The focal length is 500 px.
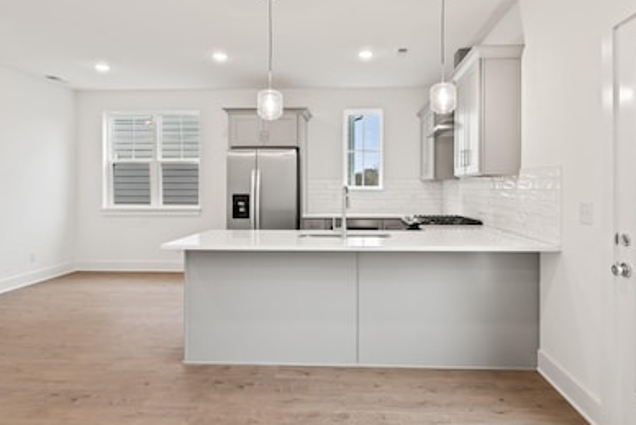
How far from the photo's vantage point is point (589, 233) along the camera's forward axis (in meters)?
2.58

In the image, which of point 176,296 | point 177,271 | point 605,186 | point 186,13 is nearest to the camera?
point 605,186

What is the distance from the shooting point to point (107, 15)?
415cm

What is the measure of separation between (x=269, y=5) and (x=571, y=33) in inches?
87.0

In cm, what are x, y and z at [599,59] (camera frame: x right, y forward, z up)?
(142, 241, 77)

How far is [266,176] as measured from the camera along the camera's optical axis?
20.8ft

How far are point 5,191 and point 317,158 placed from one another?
12.3 ft

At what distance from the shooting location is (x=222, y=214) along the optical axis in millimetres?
7191

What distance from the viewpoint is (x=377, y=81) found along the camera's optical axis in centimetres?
643

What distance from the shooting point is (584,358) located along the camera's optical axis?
106 inches

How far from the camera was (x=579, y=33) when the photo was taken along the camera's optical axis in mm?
2630

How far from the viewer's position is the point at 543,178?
126 inches

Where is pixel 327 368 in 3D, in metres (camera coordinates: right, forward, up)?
(0.07, 3.47, -1.05)

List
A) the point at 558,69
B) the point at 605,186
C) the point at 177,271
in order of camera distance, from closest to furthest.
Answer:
the point at 605,186
the point at 558,69
the point at 177,271

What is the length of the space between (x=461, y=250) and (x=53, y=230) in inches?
229

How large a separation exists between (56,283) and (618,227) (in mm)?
6422

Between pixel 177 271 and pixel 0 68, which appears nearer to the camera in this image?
pixel 0 68

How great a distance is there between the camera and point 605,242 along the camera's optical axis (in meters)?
2.37

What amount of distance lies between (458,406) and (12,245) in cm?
561

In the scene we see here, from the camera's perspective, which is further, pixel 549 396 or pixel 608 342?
pixel 549 396

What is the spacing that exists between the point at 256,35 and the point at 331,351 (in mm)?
2905

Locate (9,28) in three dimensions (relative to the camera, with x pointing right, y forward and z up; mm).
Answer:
(-2722, 4532, 1634)

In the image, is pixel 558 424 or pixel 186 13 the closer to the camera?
pixel 558 424
